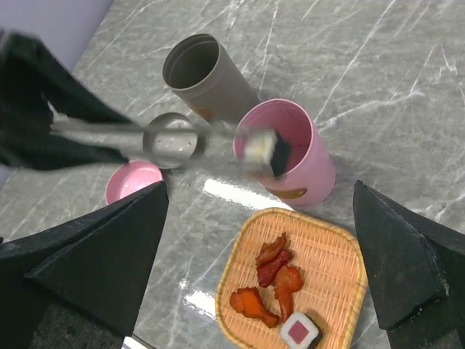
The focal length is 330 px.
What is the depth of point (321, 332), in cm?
42.0
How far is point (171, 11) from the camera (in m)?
0.821
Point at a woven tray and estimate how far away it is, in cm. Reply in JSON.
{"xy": [328, 258], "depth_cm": 45.5}
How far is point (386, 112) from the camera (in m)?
0.523
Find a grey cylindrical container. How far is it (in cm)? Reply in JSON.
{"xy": [202, 82], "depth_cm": 47.2}
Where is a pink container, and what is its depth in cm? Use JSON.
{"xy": [307, 184], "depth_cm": 41.8}
